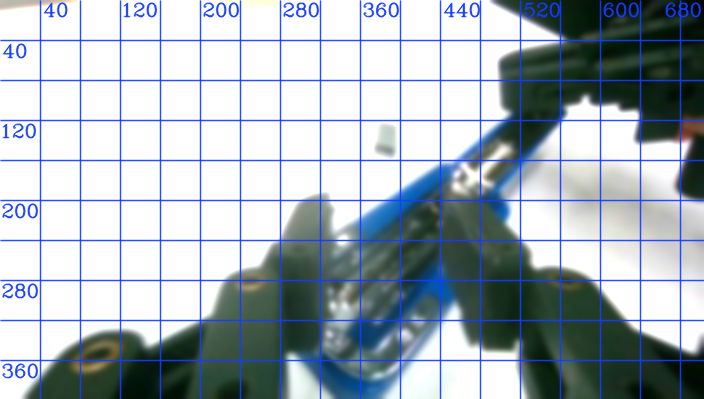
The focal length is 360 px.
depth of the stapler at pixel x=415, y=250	0.142 metres
